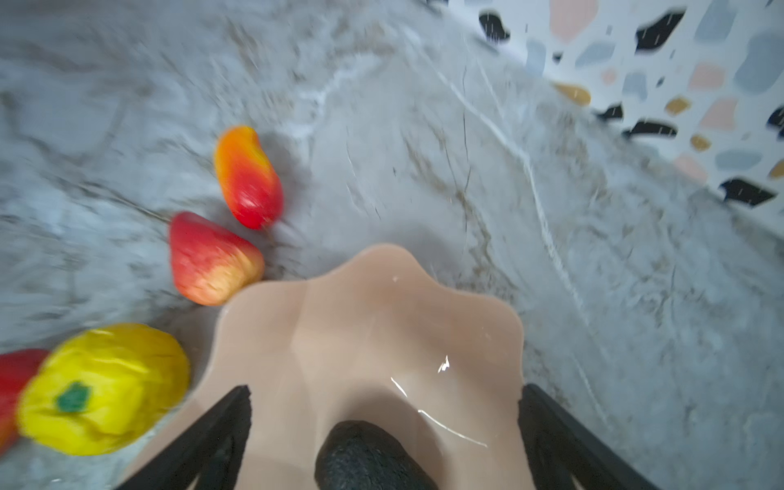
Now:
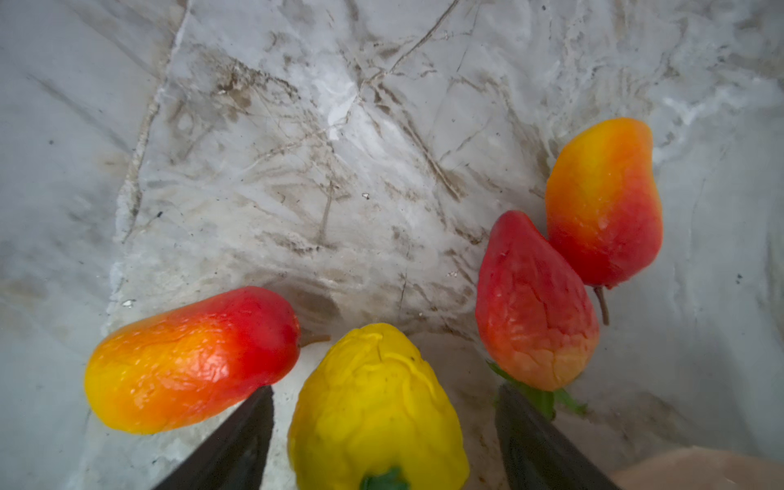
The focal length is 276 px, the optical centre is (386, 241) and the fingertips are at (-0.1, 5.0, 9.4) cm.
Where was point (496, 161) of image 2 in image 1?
[192, 186]
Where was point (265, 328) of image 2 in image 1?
[10, 369]
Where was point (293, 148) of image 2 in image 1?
[28, 253]
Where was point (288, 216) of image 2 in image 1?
[39, 298]
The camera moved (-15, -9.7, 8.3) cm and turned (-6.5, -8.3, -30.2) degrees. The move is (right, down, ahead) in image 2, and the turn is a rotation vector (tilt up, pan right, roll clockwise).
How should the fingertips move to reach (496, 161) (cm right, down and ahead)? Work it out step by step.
Same point in image 1: (192, 186)
Lens distortion: small
With the camera's turn undone = (192, 186) rotated by (6.5, 8.3, 30.2) degrees = (296, 81)
Parallax in x = 296 - 496 = -200 px
Pixels from centre = 296 - 386 = -90 px
Depth = (focal length * move right - pixels from centre * move ahead) / parallax = (276 * (-15) - (-90) * 8.3) / (-200) = (-4140 - (-747)) / (-200) = -3393 / (-200) = 17.0 cm
Right of the camera: about 6.8 cm
Down from the camera: about -4.6 cm
Offset = (right, down, depth) - fingertips = (6.8, -4.6, 17.0) - (-0.1, 5.0, 9.4) = (6.9, -9.6, 7.6) cm
Between the fingers? no
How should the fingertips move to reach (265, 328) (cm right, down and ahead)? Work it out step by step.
Same point in image 1: (10, 369)
Lens distortion: small
With the camera's turn undone = (10, 369) rotated by (6.5, 8.3, 30.2) degrees = (104, 157)
Parallax in y = 157 - 328 = -171 px
Pixels from centre = 157 - 241 = -84 px
Depth = (focal length * move down - pixels from centre * move ahead) / parallax = (276 * (-9.7) - (-84) * 8.3) / (-171) = (-2677.2 - (-697.2)) / (-171) = -1980 / (-171) = 11.6 cm
Right of the camera: about -5.1 cm
Down from the camera: about 3.5 cm
Offset = (right, down, depth) - fingertips = (-5.1, 3.5, 11.6) - (-0.1, 5.0, 9.4) = (-5.0, -1.5, 2.2) cm
Between the fingers? no
